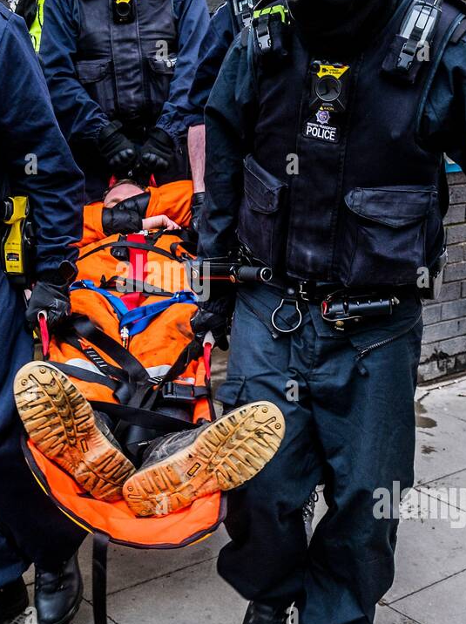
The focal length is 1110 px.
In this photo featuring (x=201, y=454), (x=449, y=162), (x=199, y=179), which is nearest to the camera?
(x=201, y=454)

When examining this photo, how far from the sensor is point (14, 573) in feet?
11.8

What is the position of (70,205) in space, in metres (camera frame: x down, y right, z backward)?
(-0.34, -0.52, -3.51)

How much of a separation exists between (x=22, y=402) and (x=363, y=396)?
38.2 inches

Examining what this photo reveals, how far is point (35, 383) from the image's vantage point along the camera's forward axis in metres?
2.91

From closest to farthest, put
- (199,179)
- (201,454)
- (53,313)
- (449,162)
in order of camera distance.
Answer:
1. (201,454)
2. (53,313)
3. (199,179)
4. (449,162)

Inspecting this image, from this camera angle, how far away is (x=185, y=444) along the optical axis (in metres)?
3.12

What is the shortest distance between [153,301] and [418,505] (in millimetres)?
1606

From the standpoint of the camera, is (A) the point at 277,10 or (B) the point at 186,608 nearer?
(A) the point at 277,10

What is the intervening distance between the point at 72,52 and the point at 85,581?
7.96 feet

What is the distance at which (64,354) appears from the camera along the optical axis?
3.55 meters

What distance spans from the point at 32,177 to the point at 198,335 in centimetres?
74

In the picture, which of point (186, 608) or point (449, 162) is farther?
point (449, 162)

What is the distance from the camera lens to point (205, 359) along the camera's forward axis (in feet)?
12.1

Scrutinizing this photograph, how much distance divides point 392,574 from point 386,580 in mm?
26

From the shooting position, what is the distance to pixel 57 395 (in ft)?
9.64

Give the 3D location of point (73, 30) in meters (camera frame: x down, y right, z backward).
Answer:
(-1.29, -0.73, -5.06)

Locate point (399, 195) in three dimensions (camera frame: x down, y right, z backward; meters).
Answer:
(-0.32, 0.45, -3.07)

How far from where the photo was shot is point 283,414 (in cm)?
316

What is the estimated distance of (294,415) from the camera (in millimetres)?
3200

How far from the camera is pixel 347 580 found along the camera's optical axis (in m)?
3.27

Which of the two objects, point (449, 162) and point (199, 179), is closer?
point (199, 179)

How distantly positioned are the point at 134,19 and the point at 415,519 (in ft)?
8.32
